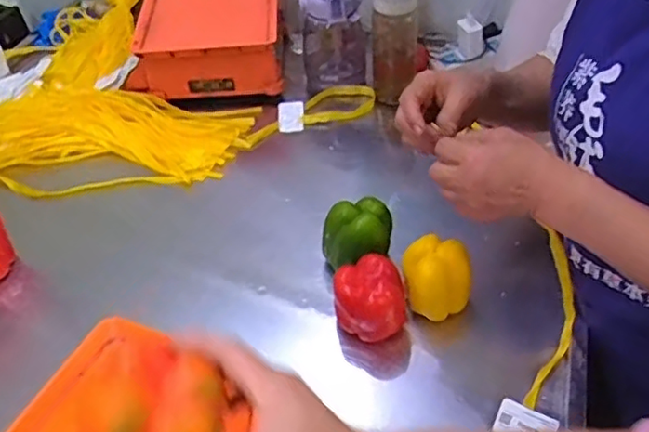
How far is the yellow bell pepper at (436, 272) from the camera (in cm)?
72.2
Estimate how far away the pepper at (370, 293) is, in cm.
71.4
